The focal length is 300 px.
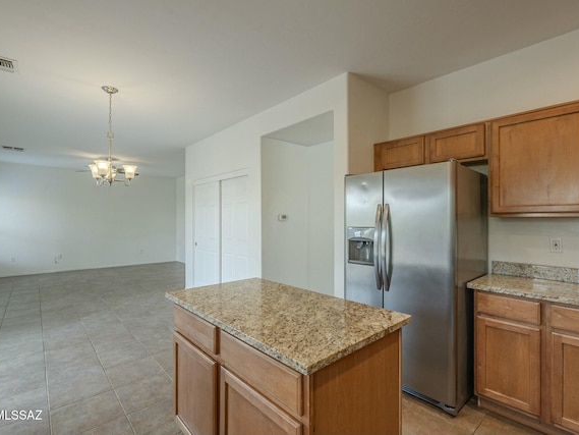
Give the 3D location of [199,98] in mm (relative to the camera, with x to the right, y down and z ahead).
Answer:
(-1008, -1335, 3279)

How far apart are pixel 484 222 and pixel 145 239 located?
28.9ft

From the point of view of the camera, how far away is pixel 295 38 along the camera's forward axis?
2210mm

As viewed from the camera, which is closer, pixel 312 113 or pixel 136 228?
pixel 312 113

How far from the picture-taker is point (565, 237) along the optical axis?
225 centimetres

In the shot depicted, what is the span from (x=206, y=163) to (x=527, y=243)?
4.29m

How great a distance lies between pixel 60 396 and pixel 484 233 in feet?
11.9

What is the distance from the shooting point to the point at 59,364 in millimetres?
2759

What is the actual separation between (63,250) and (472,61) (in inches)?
365

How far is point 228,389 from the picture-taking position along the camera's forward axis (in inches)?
53.2

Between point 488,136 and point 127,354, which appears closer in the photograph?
point 488,136

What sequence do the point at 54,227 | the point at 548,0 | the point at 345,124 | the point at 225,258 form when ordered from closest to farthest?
the point at 548,0 → the point at 345,124 → the point at 225,258 → the point at 54,227

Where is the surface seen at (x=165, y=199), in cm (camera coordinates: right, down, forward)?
(-398, -59, 932)

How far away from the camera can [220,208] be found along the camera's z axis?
468cm

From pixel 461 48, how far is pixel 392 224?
150cm

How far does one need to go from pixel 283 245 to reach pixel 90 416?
2.54 metres

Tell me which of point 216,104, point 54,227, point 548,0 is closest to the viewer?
point 548,0

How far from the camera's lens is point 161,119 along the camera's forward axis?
13.0 feet

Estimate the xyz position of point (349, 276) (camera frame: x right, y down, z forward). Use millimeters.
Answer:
(522, 517, 2611)

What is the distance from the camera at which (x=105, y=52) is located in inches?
90.6

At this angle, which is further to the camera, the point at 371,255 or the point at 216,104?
the point at 216,104

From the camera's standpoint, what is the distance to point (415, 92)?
120 inches

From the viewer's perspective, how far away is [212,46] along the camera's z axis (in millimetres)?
2282
